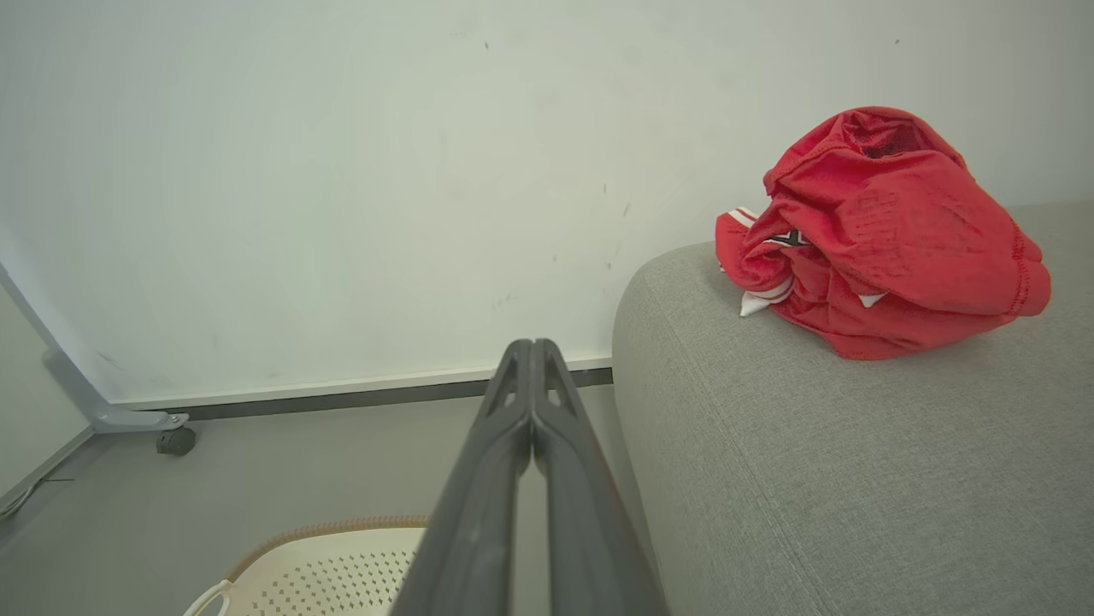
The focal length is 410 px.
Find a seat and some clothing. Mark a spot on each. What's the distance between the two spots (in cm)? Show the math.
Seat: at (813, 462), depth ~ 24.9 cm
Clothing: at (880, 231), depth ~ 25.3 cm
Offset in the image plane ~ 15.0 cm
Depth offset = 25.3 - 24.9 = 0.4 cm
Total distance = sqrt(offset in the image plane**2 + depth offset**2) = sqrt(15.0**2 + 0.4**2) = 15.0 cm
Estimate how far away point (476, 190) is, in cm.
64.8
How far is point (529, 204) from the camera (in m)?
0.658
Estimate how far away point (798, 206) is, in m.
0.304
